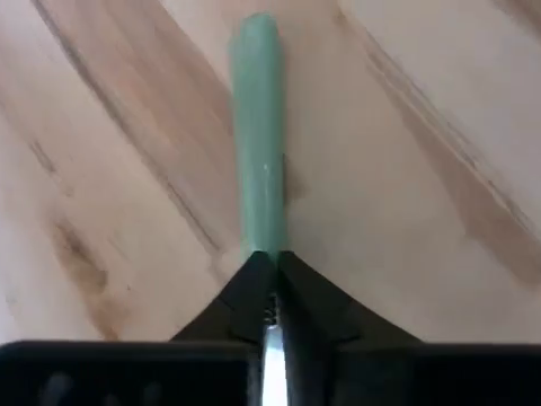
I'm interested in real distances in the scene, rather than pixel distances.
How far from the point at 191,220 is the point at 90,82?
0.168 ft

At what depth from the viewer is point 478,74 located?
93mm

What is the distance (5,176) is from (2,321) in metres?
0.042

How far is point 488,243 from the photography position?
0.288ft

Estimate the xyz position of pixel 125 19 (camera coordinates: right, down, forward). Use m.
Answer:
(-0.043, -0.054, 0.104)

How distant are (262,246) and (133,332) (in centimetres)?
4.1

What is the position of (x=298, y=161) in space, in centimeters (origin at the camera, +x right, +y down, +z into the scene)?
(0.7, -1.0, 9.4)

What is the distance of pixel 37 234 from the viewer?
98 mm

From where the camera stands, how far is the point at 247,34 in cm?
9.6

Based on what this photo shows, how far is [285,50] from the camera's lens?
0.322ft

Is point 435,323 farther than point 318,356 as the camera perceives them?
Yes

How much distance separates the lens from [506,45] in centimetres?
9.3

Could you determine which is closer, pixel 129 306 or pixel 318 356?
pixel 318 356

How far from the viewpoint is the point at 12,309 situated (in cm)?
9.6

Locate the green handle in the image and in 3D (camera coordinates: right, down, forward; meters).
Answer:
(260,239), at (-0.003, 0.009, 0.092)

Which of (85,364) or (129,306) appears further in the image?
(129,306)

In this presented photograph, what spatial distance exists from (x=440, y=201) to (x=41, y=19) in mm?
125

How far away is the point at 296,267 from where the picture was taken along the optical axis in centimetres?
8.9
